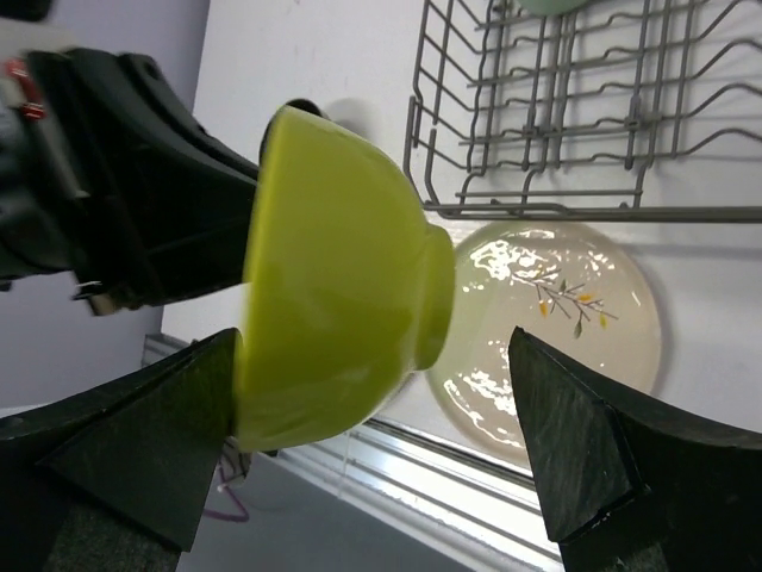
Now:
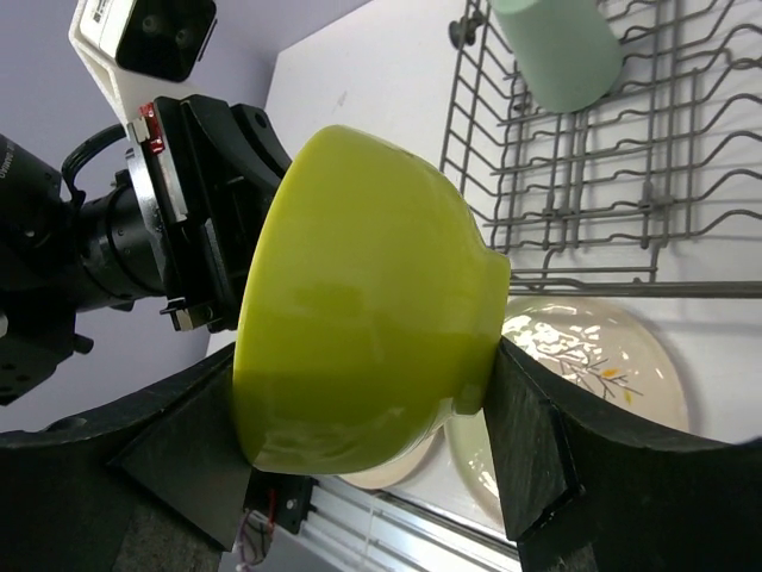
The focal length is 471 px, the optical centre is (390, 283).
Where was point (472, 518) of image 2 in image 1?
[446, 437]
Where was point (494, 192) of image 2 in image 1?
[471, 106]
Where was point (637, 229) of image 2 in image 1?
[622, 148]
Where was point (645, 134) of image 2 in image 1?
[637, 41]
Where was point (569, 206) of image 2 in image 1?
[551, 123]
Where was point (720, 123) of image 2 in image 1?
[719, 29]
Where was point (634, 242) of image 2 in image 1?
[617, 162]
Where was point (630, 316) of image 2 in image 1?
[610, 240]
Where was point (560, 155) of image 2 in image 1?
[543, 65]
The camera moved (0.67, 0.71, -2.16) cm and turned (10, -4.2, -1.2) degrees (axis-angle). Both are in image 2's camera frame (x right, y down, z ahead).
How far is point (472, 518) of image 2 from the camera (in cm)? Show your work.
In image 1: (446, 437)
Lens distortion: small
With the camera's turn undone = (446, 437) rotated by (-10, 4.2, 1.2) degrees = (483, 539)
Shift in y = 539 - 518 = 21 px
Pixels from centre = 539 - 283 = 256 px
Depth = (focal length · move down - pixels from centre · move ahead) / shift = (471 · 0.71 - 256 · (-2.16)) / 21 = (334.41 - (-552.96)) / 21 = 887.37 / 21 = 42.3 cm
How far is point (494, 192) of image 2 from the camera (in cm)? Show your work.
In image 1: (471, 106)
Lens distortion: small
With the camera's turn undone = (471, 106) rotated by (-10, 4.2, 1.2) degrees = (505, 195)
Shift in x = 505 - 494 = 11 px
Pixels from centre = 505 - 390 = 115 px
Depth = (focal length · move right - pixels from centre · move ahead) / shift = (471 · 0.67 - 115 · (-2.16)) / 11 = (315.57 - (-248.4)) / 11 = 563.97 / 11 = 51.3 cm
